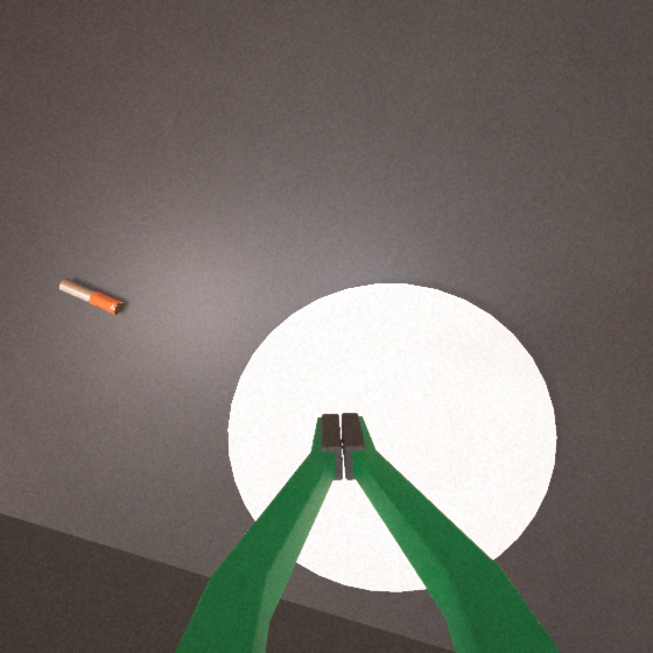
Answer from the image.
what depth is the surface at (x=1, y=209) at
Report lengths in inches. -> 11.7 in
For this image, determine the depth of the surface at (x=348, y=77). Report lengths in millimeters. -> 268 mm
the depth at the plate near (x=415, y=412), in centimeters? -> 29.4 cm
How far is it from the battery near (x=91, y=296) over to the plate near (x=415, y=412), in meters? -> 0.250 m
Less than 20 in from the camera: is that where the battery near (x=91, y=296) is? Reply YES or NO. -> YES
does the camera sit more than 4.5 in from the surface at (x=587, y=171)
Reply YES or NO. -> YES
